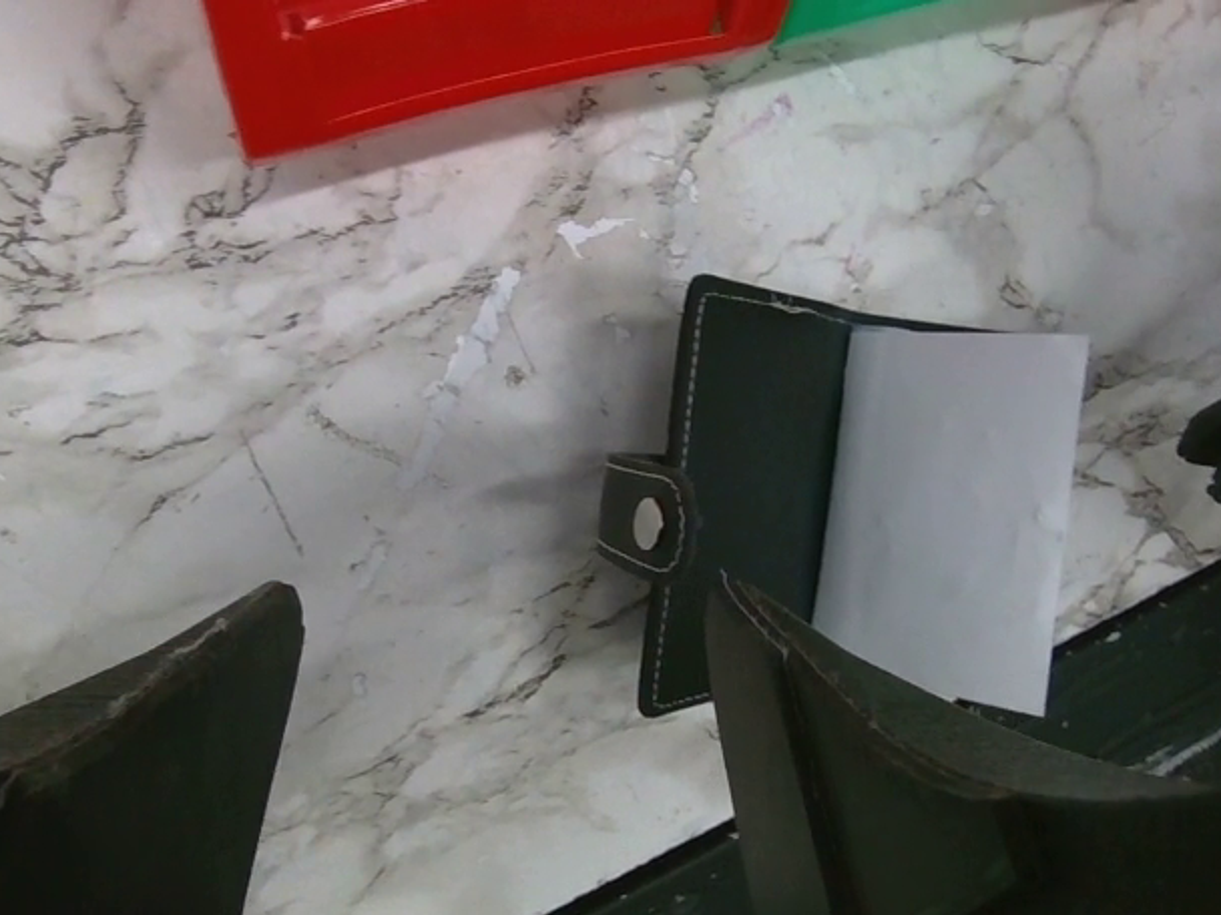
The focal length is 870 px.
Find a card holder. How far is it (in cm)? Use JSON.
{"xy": [756, 526], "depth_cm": 22.1}
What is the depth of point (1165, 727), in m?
0.325
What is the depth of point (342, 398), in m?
0.203
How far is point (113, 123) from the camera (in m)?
0.178
